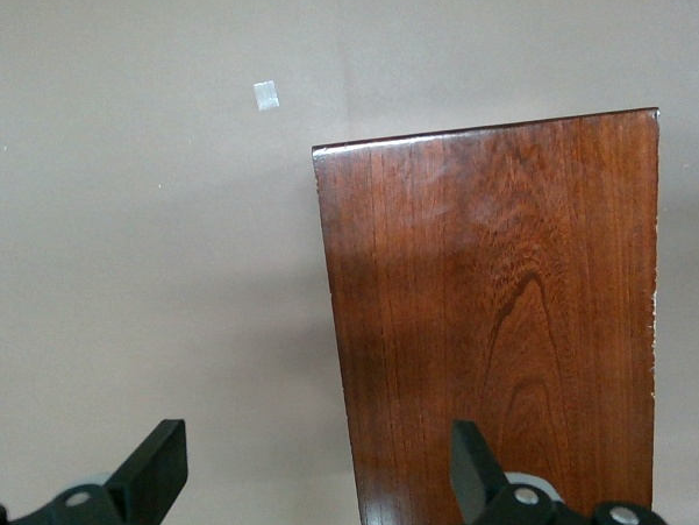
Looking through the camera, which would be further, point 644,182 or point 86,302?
point 86,302

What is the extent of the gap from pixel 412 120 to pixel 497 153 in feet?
0.704

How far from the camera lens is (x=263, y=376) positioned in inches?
22.97

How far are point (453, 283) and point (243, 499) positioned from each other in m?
0.470

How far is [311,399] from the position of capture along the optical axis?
0.591 meters

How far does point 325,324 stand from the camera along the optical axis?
1.873 ft

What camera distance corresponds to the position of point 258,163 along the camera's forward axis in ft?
1.742

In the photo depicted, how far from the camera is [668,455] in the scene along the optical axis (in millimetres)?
620

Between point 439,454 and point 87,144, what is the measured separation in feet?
1.662

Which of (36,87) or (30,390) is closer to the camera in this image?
(36,87)

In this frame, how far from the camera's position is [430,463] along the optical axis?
380mm

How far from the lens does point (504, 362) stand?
363mm

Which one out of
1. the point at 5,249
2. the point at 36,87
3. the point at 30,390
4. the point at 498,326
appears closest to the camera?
the point at 498,326

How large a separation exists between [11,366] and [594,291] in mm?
677

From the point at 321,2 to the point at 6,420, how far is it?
0.659m

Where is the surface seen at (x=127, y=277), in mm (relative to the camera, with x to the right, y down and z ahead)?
(-275, 19, 555)

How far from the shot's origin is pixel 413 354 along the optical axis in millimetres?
360

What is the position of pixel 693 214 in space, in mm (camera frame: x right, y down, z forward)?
(425, -59, 552)

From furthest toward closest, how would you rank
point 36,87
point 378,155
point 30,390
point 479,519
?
point 30,390 → point 36,87 → point 378,155 → point 479,519

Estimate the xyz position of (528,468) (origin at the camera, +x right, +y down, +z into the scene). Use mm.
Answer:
(153, 176, 384)

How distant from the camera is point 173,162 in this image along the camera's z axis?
529 millimetres

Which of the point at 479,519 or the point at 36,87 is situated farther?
the point at 36,87

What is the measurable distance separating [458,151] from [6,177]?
52.7 centimetres
